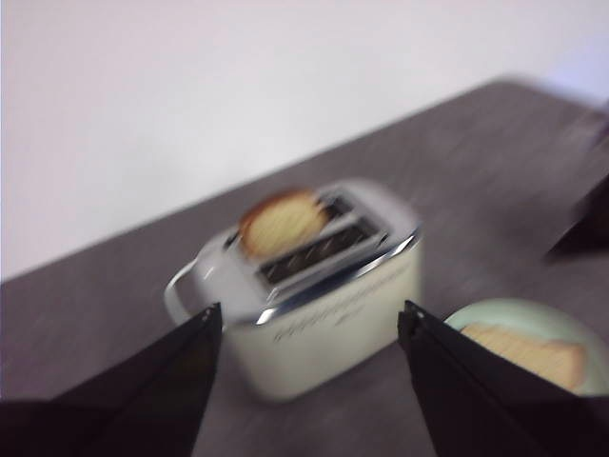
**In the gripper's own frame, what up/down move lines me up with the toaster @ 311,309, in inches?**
6.3 in down

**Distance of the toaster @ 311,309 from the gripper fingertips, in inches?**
about 12.3 in

